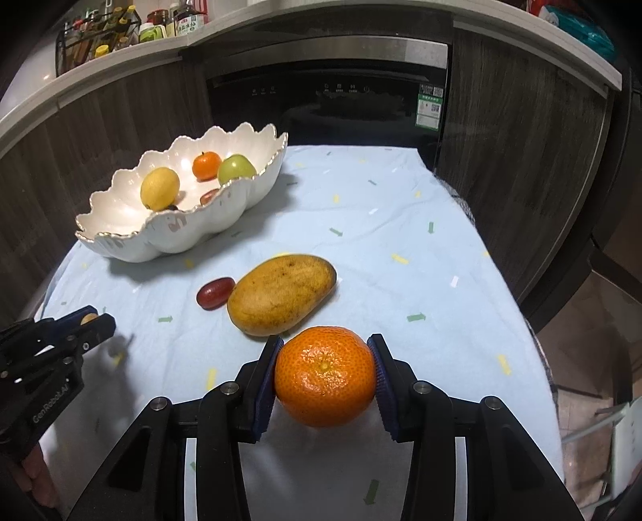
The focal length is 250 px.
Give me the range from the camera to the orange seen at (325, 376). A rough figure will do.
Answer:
The orange seen at (325, 376) sits about 0.08 metres away.
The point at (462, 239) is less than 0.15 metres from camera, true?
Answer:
No
